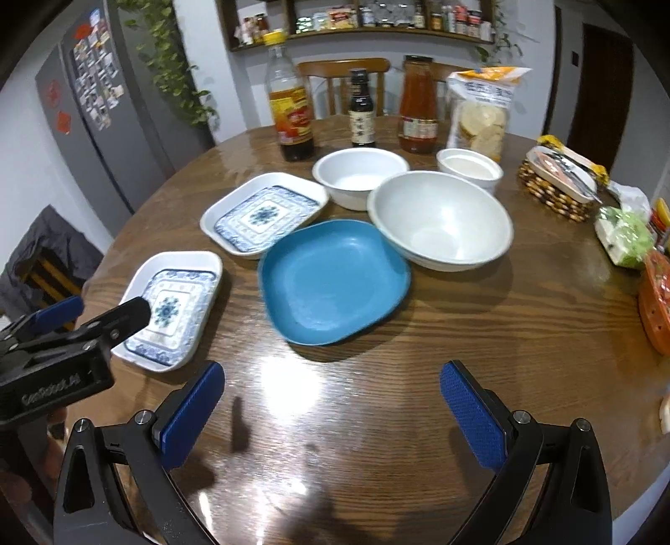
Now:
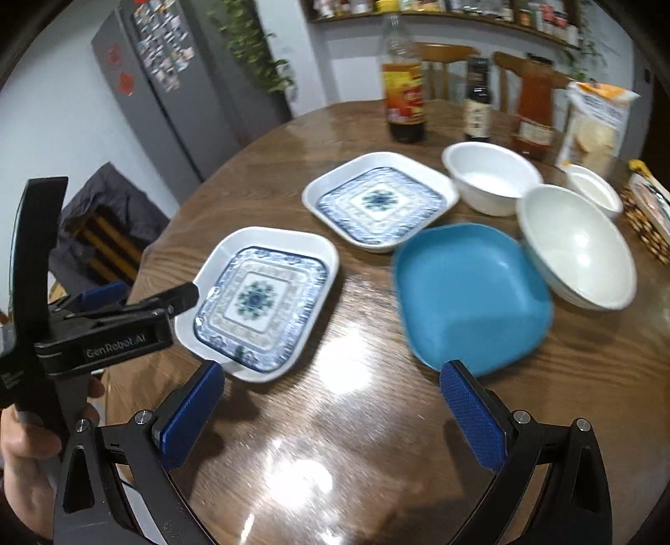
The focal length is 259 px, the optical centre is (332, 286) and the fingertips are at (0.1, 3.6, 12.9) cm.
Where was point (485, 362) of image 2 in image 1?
[342, 333]
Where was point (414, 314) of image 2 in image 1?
[280, 303]
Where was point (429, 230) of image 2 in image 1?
[293, 232]
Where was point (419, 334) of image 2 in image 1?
[287, 319]
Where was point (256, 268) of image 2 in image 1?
[167, 286]
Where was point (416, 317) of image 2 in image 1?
[283, 306]
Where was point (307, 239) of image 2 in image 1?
[203, 256]
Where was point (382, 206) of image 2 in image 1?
[265, 220]
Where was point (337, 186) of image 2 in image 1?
[231, 209]
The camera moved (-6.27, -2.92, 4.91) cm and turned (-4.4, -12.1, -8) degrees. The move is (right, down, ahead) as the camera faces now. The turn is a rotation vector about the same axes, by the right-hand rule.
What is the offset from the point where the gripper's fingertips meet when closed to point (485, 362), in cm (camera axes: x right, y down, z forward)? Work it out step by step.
Same point in image 1: (342, 333)
Lens distortion: too large to triangulate
Depth by eye ≈ 16.7 cm
Right of the camera ≈ 11.7 cm
Down from the camera ≈ 5.8 cm
Offset = (right, down, depth) - fingertips = (11.7, 5.8, 16.7) - (0.1, 3.6, 12.9) = (11.6, 2.2, 3.8) cm
Between the fingers? no
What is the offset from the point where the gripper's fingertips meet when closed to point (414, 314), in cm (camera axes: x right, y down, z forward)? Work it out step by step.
Same point in image 1: (280, 303)
Lens distortion: small
Without the rotation = (280, 303) rotated by (4.4, 12.1, 8) degrees = (335, 279)
Disparity in x = 335 - 414 = -79 px
Pixels from centre = 335 - 332 = 3 px
Depth = (focal length · move right - pixels from centre · move ahead) / disparity = (259 · (-6.27) - 3 · 4.91) / (-79) = (-1623.93 - 14.73) / (-79) = -1638.66 / (-79) = 20.7 cm
Right of the camera ≈ 6.8 cm
Down from the camera ≈ 2.3 cm
Offset = (right, down, depth) - fingertips = (6.8, 2.3, 20.7) - (0.1, 3.6, 12.9) = (6.7, -1.3, 7.8) cm
Between the fingers? no
